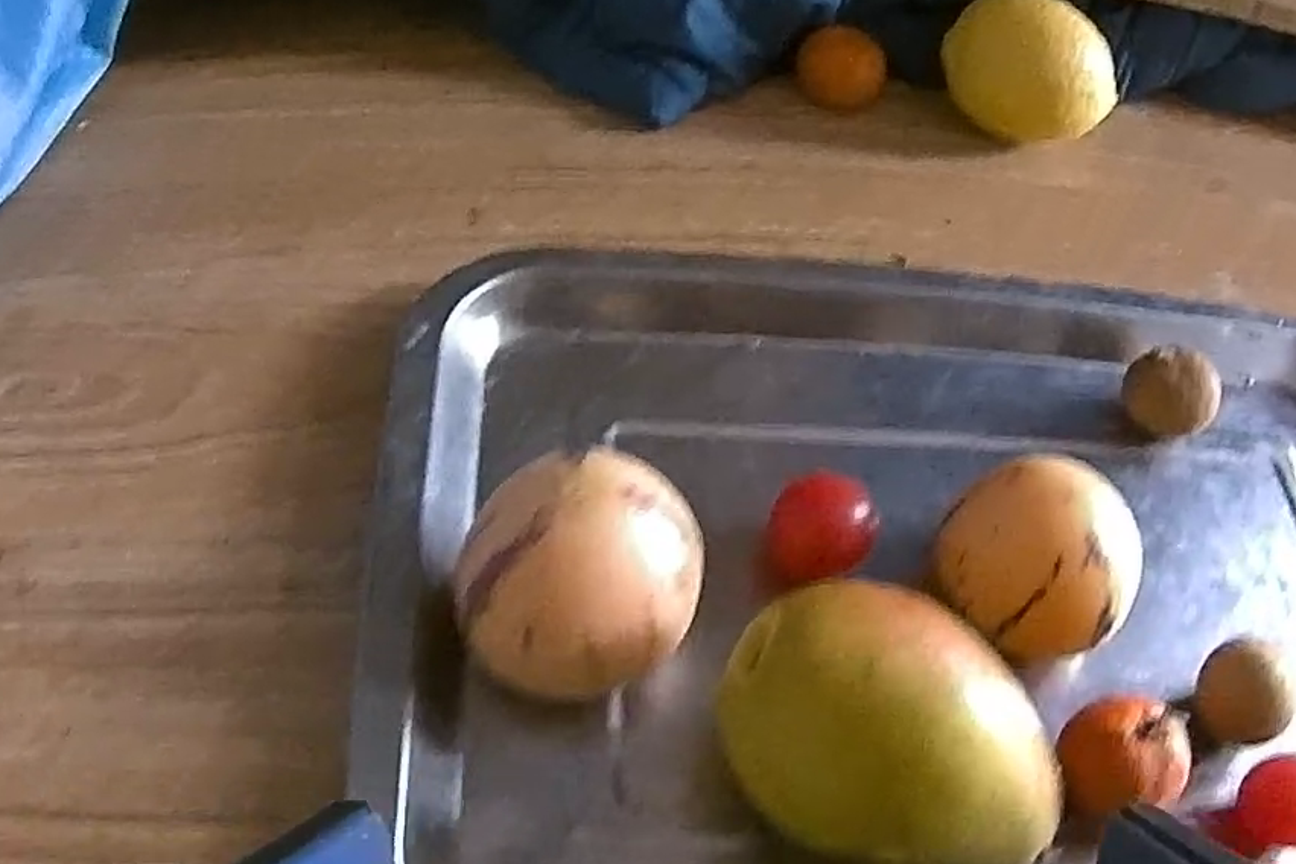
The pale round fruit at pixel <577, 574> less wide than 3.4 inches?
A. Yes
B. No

A

